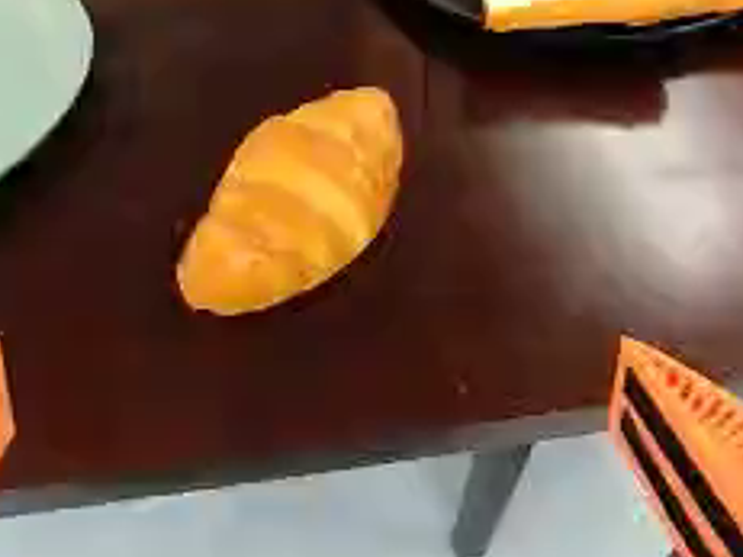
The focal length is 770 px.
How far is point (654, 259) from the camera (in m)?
0.323
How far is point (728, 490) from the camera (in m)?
0.132
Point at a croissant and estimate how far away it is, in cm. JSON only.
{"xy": [297, 201], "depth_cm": 30.1}
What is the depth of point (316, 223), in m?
0.302
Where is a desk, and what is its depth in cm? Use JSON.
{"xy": [628, 214], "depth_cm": 34.1}
